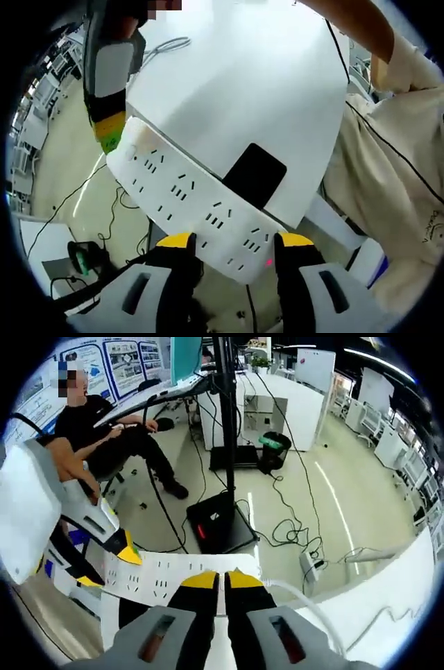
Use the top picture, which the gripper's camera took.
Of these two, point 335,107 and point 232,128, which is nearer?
point 232,128

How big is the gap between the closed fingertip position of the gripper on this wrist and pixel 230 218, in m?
0.004

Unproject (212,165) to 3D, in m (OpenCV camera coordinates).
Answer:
(-0.020, -0.001, 0.149)

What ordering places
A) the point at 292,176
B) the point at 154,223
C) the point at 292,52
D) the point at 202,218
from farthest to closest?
1. the point at 154,223
2. the point at 292,52
3. the point at 292,176
4. the point at 202,218

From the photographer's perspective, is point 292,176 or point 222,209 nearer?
point 222,209

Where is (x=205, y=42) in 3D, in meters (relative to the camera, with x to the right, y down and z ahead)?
(-0.055, -0.250, 0.212)

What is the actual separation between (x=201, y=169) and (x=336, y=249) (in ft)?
1.17

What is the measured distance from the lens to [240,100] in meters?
0.17

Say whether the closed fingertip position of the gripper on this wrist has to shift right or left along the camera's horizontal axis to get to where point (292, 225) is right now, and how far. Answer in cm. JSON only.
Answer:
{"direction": "right", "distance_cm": 6.8}

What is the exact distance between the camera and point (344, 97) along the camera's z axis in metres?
0.20

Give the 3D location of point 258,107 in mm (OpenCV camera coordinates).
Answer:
(33, -75, 172)

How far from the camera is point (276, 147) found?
0.522ft

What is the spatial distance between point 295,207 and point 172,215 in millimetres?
127

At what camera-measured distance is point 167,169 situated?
0.432ft

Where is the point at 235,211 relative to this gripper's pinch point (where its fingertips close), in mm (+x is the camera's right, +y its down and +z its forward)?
(6, -10, 2)

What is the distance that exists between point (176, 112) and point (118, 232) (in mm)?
1125

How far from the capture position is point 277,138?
16.2 cm

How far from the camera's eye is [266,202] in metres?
0.14

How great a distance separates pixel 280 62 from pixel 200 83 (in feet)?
0.51

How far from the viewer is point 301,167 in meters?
0.16

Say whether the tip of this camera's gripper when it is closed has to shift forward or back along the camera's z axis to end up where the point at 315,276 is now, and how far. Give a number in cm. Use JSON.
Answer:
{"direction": "back", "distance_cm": 8.0}

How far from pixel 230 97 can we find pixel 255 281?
0.21 meters

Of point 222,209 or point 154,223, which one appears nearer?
point 222,209

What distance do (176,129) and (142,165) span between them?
57 mm

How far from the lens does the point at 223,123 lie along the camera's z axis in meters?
0.16

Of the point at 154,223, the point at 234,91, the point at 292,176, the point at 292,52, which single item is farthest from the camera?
the point at 154,223

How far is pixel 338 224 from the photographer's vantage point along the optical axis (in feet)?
0.79
